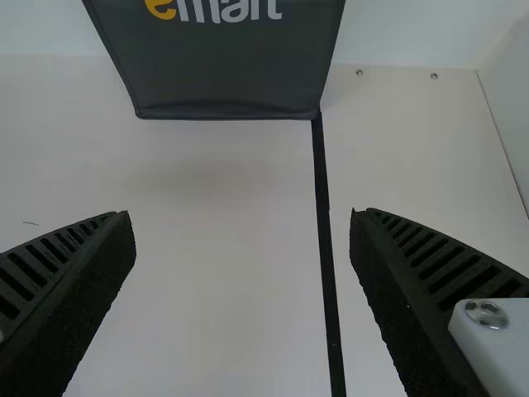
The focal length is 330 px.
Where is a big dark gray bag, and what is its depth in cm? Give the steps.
Pixel: (192, 58)
Edges: (113, 59), (330, 59)
Span in pixels = 330 - 113 = 217 px
Physical span ≈ 28.4 cm
Distance = focal length * physical span / span in pixels = 330 * 28.4 / 217 = 43.2 cm
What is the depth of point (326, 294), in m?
0.422
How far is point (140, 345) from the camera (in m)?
0.386
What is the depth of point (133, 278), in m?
0.418
